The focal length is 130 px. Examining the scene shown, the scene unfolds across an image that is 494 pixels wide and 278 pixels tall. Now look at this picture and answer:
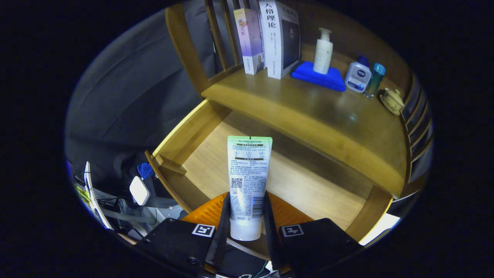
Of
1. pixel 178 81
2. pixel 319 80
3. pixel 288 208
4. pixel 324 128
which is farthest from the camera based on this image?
pixel 178 81

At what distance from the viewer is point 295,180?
256mm

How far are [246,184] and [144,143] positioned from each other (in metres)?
1.078

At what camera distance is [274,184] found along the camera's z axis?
259mm

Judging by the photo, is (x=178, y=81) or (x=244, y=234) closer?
(x=244, y=234)

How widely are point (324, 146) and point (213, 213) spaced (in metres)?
0.169

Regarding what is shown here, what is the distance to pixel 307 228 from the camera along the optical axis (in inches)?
2.26

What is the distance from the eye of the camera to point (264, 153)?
4.46 inches

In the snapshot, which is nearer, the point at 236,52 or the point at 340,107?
the point at 340,107

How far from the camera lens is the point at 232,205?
0.388ft

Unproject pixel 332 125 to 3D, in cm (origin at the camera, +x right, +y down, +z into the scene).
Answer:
(13.8, -3.5, 17.5)

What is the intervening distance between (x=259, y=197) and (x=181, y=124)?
9.03 inches

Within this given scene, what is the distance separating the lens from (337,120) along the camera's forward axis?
7.06 inches

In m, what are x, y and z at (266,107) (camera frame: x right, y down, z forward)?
(0.028, -0.075, 0.213)

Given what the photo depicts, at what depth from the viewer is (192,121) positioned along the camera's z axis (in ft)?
0.867

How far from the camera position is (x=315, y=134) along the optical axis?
0.173 metres

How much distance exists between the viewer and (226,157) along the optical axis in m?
0.302

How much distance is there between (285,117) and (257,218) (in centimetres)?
17.4

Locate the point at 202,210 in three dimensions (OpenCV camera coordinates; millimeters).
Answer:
(-43, 69, 93)

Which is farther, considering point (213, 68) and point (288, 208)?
point (213, 68)

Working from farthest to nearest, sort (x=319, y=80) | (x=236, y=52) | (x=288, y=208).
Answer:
1. (x=236, y=52)
2. (x=319, y=80)
3. (x=288, y=208)

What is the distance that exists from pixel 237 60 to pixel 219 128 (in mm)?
233

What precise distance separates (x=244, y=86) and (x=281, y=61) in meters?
0.106
